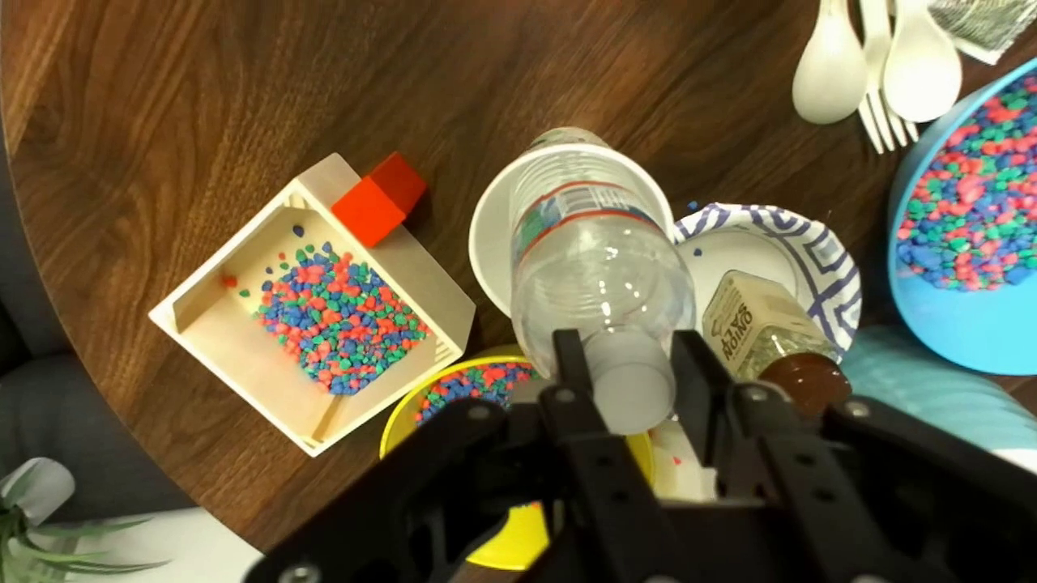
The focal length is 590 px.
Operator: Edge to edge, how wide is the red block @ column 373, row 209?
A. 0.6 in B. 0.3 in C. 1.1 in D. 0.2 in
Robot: C
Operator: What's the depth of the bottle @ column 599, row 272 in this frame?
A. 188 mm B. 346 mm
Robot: A
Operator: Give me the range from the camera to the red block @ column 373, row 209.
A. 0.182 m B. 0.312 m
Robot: B
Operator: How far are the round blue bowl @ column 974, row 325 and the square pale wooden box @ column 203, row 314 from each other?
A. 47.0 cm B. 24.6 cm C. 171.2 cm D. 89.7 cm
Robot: A
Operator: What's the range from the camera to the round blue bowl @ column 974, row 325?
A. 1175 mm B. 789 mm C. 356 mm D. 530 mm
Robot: C
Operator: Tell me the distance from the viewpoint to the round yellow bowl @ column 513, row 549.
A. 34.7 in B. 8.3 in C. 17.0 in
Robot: C
